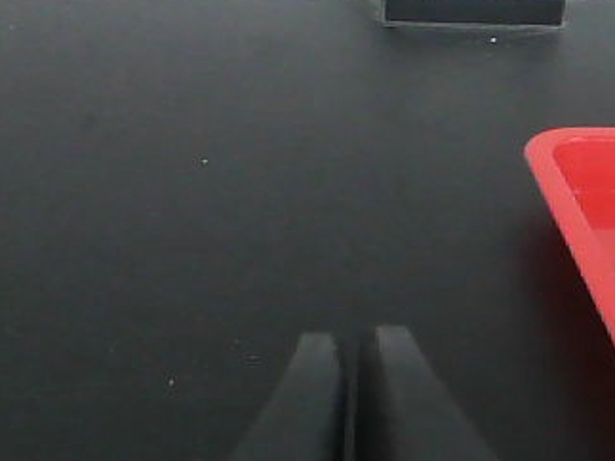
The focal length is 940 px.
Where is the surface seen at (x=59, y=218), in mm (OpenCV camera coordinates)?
(-124, -7, 481)

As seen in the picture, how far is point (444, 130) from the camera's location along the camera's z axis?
0.578m

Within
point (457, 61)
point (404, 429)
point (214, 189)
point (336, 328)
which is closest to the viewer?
point (404, 429)

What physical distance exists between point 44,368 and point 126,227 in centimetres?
10.8

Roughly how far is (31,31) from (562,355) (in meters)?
0.502

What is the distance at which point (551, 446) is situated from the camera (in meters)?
0.342

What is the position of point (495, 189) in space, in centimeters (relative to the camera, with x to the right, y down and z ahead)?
(10.3, -2.2, 50.9)

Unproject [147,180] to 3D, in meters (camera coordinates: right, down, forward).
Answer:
(-0.087, -0.028, 0.517)

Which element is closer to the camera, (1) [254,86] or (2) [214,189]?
(2) [214,189]

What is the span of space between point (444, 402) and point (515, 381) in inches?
11.32

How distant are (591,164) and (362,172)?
4.90 inches

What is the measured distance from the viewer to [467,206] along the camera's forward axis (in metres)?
0.494

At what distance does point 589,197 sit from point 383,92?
183 millimetres

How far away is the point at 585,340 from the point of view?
0.394 metres

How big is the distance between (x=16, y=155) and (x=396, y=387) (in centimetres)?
47.8

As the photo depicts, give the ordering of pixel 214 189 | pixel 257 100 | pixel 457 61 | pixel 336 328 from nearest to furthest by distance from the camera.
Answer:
pixel 336 328 < pixel 214 189 < pixel 257 100 < pixel 457 61

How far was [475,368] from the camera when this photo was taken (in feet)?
1.243

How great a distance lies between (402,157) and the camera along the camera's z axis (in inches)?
21.46

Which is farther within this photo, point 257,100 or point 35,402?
point 257,100

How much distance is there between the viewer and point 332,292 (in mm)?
425

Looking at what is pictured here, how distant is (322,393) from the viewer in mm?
98

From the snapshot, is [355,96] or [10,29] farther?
[10,29]

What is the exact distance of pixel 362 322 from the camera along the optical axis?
0.406 metres
